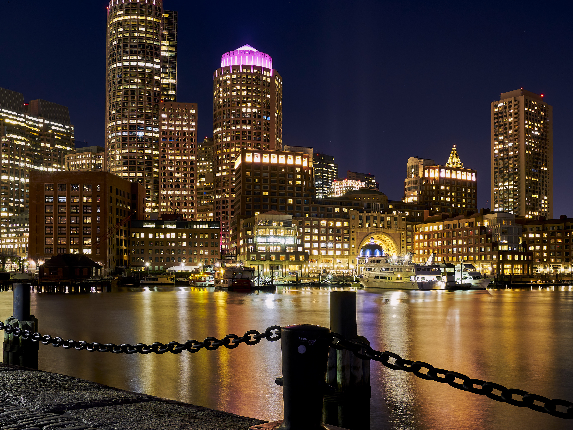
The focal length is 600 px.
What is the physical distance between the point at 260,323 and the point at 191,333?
30.8 feet

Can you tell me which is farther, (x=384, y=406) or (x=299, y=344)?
(x=384, y=406)

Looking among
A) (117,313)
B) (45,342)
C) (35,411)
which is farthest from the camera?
(117,313)

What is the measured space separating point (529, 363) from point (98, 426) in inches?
806

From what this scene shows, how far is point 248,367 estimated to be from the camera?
1990 centimetres

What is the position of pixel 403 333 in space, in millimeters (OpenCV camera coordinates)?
(6918, 7035, 35650)

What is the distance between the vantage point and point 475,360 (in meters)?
23.8

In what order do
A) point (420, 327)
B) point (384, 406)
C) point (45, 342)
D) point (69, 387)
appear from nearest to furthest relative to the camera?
1. point (69, 387)
2. point (45, 342)
3. point (384, 406)
4. point (420, 327)

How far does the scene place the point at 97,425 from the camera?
7037 millimetres

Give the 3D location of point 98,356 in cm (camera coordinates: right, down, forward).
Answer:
(-722, 546, 2300)

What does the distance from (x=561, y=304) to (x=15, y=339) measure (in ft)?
241

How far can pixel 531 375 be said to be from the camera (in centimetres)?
2043

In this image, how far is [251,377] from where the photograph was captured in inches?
714

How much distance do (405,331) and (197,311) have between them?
24.0 m

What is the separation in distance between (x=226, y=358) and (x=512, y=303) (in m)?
62.7

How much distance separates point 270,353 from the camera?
23.6 m

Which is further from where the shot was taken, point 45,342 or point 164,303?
point 164,303

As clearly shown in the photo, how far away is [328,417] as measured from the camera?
1081cm

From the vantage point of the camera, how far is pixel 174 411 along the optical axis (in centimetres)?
782

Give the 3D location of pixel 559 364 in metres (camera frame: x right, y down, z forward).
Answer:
(10.60, 5.81, 23.40)

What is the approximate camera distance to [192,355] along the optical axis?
22823mm

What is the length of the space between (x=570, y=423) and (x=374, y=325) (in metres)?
28.2

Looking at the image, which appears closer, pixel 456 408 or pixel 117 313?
pixel 456 408
